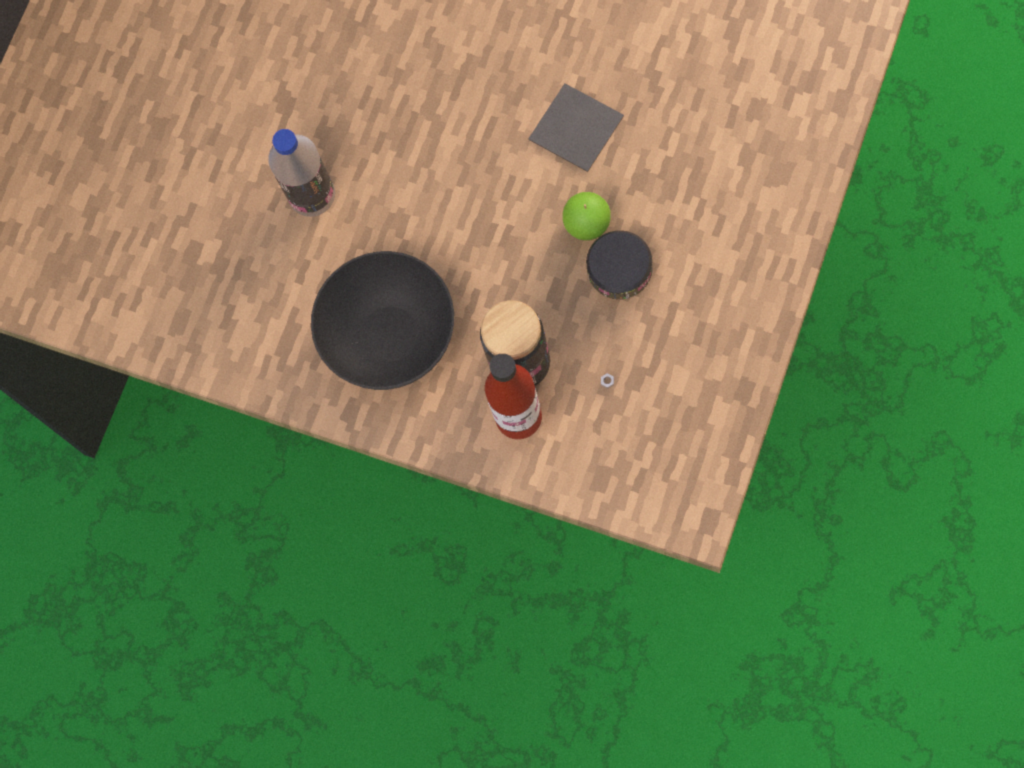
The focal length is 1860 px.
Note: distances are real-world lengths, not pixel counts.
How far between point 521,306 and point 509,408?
12.8cm

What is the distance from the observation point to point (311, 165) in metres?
2.358

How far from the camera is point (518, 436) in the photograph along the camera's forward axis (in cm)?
235.8

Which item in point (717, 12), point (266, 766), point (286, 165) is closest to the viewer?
point (286, 165)

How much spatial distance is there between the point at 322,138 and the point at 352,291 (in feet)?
0.768

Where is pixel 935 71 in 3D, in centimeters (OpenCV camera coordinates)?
(78.0, -57.6, 343.2)

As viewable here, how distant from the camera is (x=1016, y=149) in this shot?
11.079 ft

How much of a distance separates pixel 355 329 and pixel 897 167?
135.8 centimetres

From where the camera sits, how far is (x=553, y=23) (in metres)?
2.529

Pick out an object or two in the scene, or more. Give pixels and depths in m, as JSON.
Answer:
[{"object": "bottle", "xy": [301, 173], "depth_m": 2.355}]

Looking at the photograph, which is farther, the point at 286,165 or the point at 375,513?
the point at 375,513

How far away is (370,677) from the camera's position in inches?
126.54

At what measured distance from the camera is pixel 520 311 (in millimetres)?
2266

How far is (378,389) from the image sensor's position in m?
2.345

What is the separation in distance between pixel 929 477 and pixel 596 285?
42.33 inches

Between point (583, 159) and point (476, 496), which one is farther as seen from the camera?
point (476, 496)

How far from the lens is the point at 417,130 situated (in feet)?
8.213

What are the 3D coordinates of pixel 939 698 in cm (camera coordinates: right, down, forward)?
(71.6, 52.7, 312.2)
